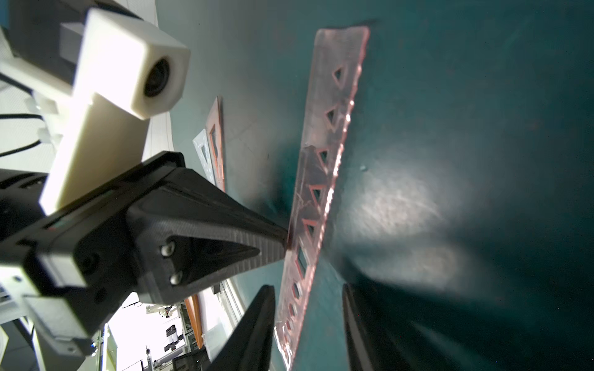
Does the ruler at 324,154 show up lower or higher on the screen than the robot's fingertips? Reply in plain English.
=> In the 2D image, the ruler at 324,154 appears higher than the robot's fingertips.
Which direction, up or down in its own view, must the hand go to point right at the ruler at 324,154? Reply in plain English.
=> To point right at the ruler at 324,154, the image-frame shift for the gripper is up.
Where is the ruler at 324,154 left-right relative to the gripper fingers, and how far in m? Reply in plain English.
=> For the fingers to line up with the ruler at 324,154, the hand should shift 0.010 meters to the right.
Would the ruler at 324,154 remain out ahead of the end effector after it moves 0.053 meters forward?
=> No.
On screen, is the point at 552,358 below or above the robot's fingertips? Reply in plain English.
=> In the image, the point at 552,358 is below the robot's fingertips.
